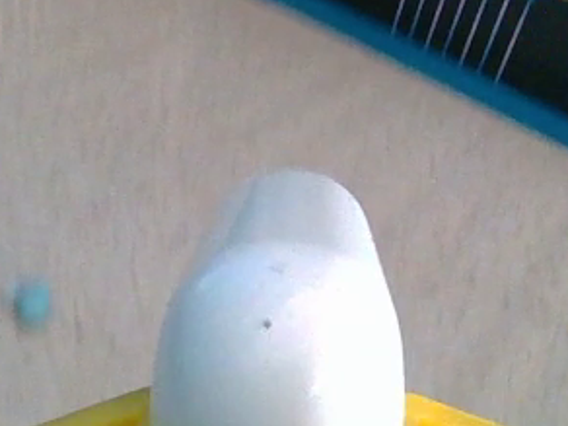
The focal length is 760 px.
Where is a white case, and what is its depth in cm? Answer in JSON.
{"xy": [277, 349], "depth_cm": 5.5}
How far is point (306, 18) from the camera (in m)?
0.695
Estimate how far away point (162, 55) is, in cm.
59.1
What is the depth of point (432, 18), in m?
0.695
